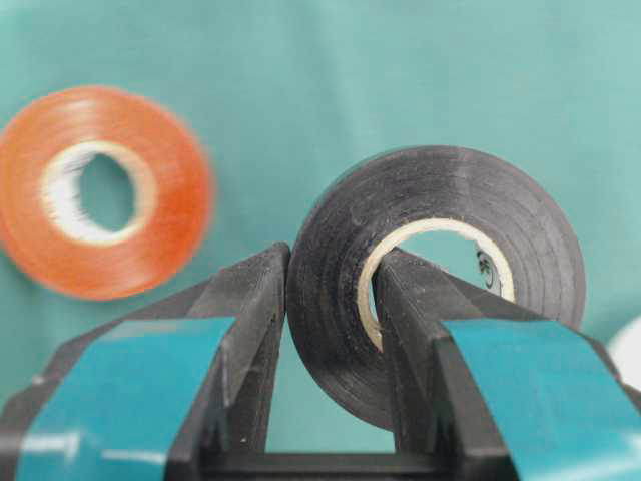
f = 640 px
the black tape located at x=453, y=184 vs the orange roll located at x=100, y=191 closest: the black tape
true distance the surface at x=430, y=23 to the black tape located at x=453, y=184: 115mm
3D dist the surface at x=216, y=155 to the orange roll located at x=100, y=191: 46mm
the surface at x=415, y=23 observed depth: 240mm
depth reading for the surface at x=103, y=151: 226mm
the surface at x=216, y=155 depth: 243mm
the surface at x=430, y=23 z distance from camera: 240mm
